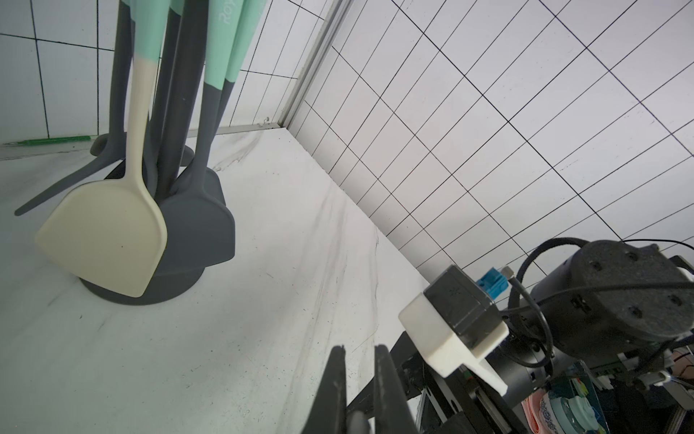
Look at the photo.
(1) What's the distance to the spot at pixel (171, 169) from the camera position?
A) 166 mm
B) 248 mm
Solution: B
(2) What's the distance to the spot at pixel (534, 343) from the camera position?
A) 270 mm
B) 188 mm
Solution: B
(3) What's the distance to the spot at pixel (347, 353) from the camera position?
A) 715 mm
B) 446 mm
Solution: B
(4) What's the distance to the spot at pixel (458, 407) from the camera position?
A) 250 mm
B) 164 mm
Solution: B
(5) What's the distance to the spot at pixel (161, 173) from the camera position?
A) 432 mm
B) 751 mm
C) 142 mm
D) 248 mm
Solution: D
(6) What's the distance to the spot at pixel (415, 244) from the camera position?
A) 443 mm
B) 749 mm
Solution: B
